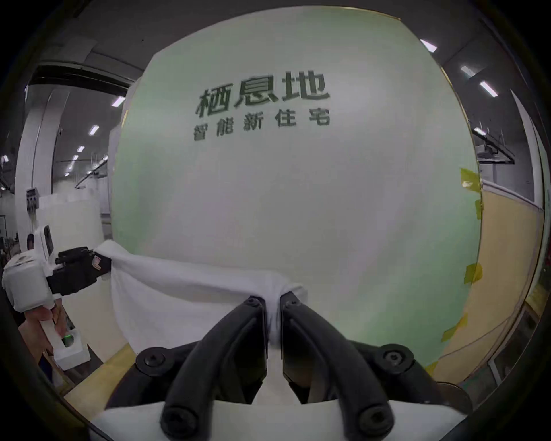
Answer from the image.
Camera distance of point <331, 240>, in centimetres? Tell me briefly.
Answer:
Looking through the camera, point <331, 240> is about 26.9 cm away.
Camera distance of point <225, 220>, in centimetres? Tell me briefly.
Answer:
Looking through the camera, point <225, 220> is about 30.5 cm away.
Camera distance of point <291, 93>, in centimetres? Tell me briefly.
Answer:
Looking through the camera, point <291, 93> is about 26.8 cm away.
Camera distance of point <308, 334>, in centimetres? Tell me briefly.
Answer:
Looking through the camera, point <308, 334> is about 5.9 cm away.
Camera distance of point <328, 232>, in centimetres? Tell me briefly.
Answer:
Looking through the camera, point <328, 232> is about 26.9 cm away.
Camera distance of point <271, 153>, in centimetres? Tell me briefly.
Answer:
Looking through the camera, point <271, 153> is about 28.3 cm away.
